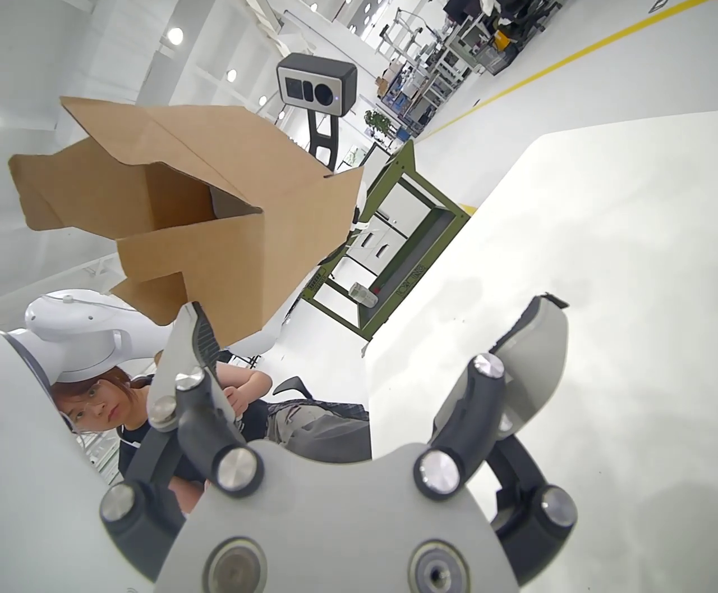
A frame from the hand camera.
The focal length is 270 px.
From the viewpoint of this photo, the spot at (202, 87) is 178 in away.
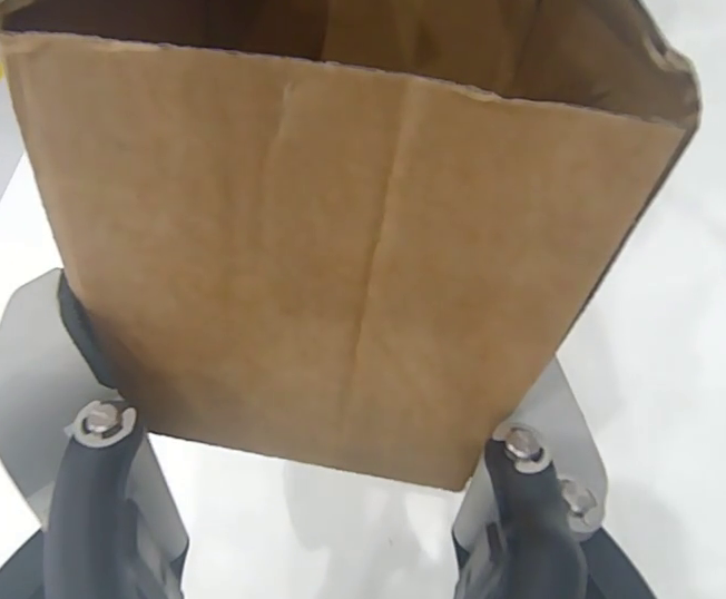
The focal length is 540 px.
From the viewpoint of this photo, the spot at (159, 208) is 3 in away.
